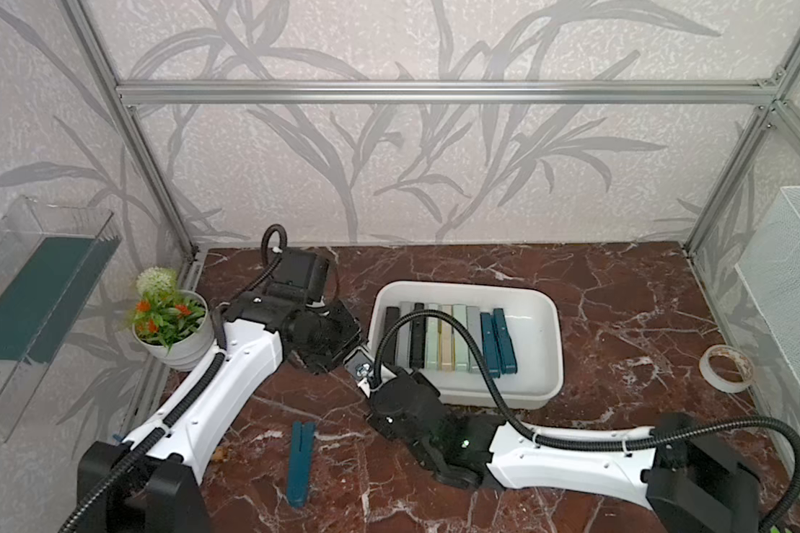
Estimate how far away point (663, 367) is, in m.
1.029
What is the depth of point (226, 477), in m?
0.890
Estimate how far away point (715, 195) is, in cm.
114.7
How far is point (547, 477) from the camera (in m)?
0.555
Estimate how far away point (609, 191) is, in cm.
116.8
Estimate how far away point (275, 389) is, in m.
0.999
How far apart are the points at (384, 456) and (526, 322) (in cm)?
39.8
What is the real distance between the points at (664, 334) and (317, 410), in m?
0.704
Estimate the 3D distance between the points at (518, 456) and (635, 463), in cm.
12.4
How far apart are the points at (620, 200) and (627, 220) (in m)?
0.068
